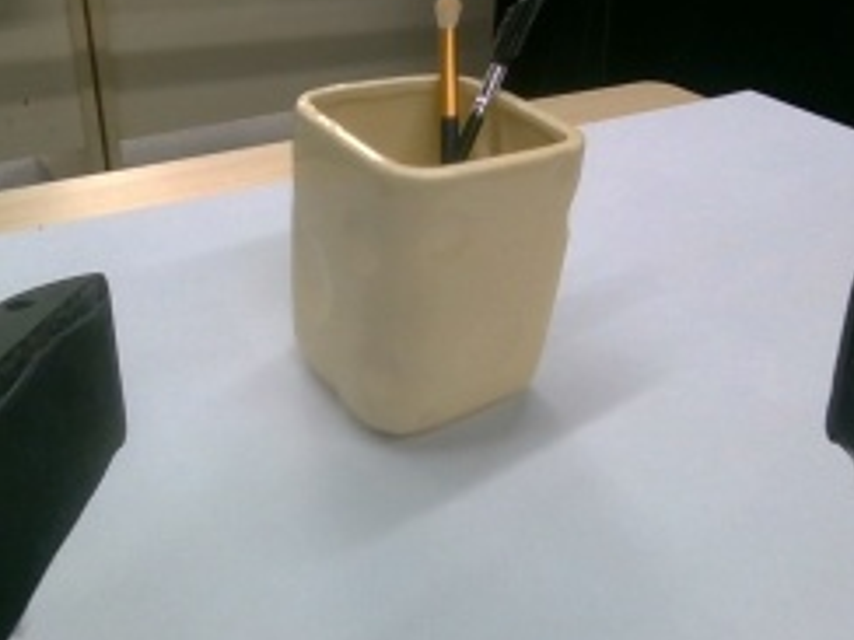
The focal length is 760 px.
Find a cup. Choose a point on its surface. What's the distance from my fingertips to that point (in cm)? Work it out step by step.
Where the fingertips would meet: pixel (469, 295), depth ≈ 11.2 cm
Cup: pixel (439, 253), depth ≈ 23.2 cm
Ahead = object depth - fingertip depth = 23.2 - 11.2 = 12.0 cm
Right of the fingertips ≈ 0.2 cm
Down from the fingertips ≈ -0.6 cm
Straight-line distance = √(ahead² + right² + down²) = √(12.0² + 0.2² + (-0.6)²) = 12.0 cm
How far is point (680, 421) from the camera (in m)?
0.30
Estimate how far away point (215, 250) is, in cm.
38.3
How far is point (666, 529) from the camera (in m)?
0.25
